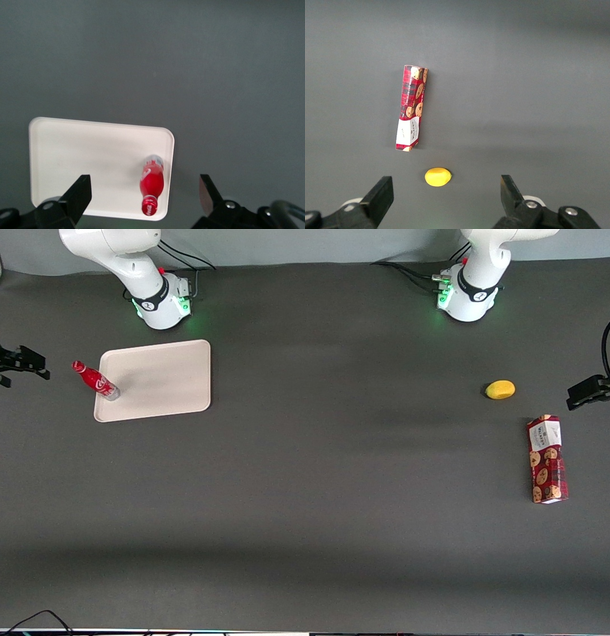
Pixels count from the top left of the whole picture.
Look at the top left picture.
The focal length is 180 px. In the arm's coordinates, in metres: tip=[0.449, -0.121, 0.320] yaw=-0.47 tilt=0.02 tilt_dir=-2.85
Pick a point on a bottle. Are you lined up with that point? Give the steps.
Bottle: pixel (151, 180)
Going straight down, the gripper lands at: (153, 117)
Gap right in the picture: about -0.003 m
Gap up in the picture: about -0.115 m
Picture right, in the arm's axes = (cos(yaw), sin(yaw)) = (cos(-0.47), sin(-0.47)) = (0.892, -0.453)
Picture up, in the arm's axes = (-sin(yaw), cos(yaw)) = (0.453, 0.892)
Move = gap right * picture right + gap up * picture up = -0.003 * (0.892, -0.453) + (-0.115) * (0.453, 0.892) = (-0.055, -0.101) m
New position = tip + move = (0.449, -0.121) + (-0.055, -0.101) = (0.394, -0.222) m
Distance to move = sqrt((-0.055)^2 + (-0.101)^2) = 0.115 m
Lined up (within 0.02 m)? 0.115 >= 0.02, so no
